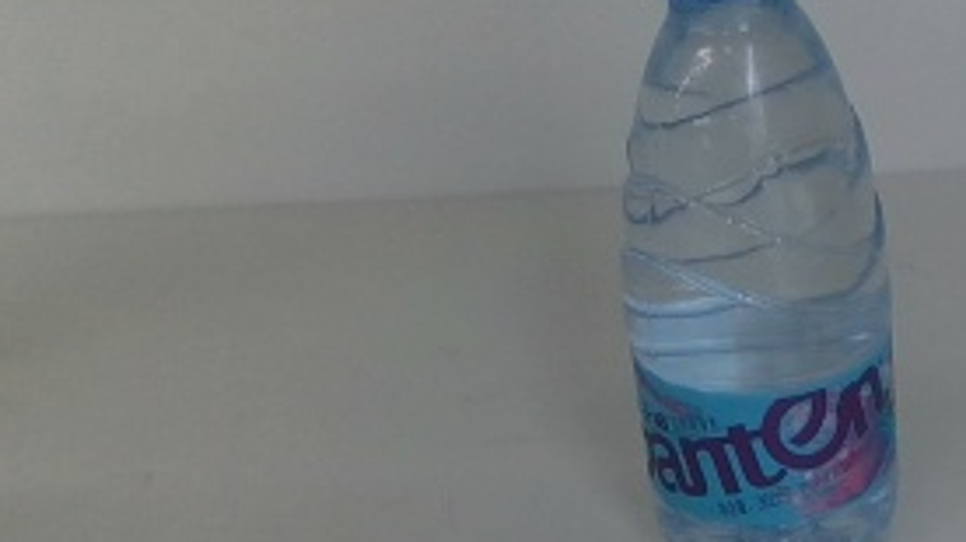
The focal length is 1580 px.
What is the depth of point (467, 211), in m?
0.650
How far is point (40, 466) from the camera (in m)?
0.505
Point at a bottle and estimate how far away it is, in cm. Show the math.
Position in the image: (754, 277)
Edges: (623, 250), (882, 229)
Size in pixels = √((882 - 623)² + (250 - 229)²) = 260 px
Real size ≈ 6.0 cm
Depth = focal length × real size / size in pixels = 1580 × 6.0 / 260 = 36.5 cm
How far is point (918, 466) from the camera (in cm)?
45.4
